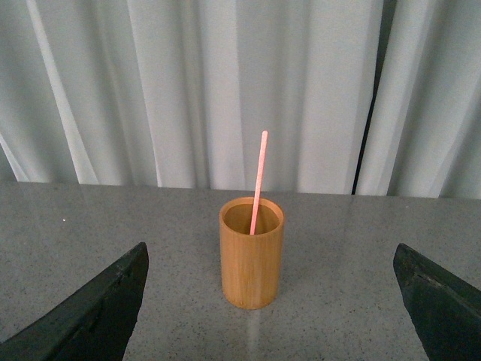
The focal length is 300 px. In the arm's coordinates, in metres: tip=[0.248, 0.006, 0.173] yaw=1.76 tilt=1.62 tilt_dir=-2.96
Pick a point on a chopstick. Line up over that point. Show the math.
Chopstick: at (259, 181)
Spot straight below the gripper: below the picture
Gap right in the picture ≈ 0.013 m
Gap up in the picture ≈ 0.275 m
Picture right, in the arm's axes = (cos(yaw), sin(yaw)) = (cos(1.76), sin(1.76)) = (-0.188, 0.982)
Picture up, in the arm's axes = (-sin(yaw), cos(yaw)) = (-0.982, -0.188)
Move = gap right × picture right + gap up × picture up = 0.013 × (-0.188, 0.982) + 0.275 × (-0.982, -0.188) = (-0.272, -0.039) m
Target = tip + move = (0.248, 0.006) + (-0.272, -0.039) = (-0.024, -0.033) m
Length of the move = √((-0.272)² + (-0.039)²) = 0.275 m
Lined up before moving (within 0.02 m)? 0.275 ≥ 0.02, so no
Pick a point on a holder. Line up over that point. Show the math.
Holder: at (252, 252)
Spot straight below the gripper: below the picture
Gap right in the picture ≈ 0.001 m
Gap up in the picture ≈ 0.194 m
Picture right, in the arm's axes = (cos(yaw), sin(yaw)) = (cos(1.76), sin(1.76)) = (-0.188, 0.982)
Picture up, in the arm's axes = (-sin(yaw), cos(yaw)) = (-0.982, -0.188)
Move = gap right × picture right + gap up × picture up = 0.001 × (-0.188, 0.982) + 0.194 × (-0.982, -0.188) = (-0.191, -0.035) m
Target = tip + move = (0.248, 0.006) + (-0.191, -0.035) = (0.057, -0.029) m
Length of the move = √((-0.191)² + (-0.035)²) = 0.194 m
Lined up before moving (within 0.02 m)? 0.194 ≥ 0.02, so no
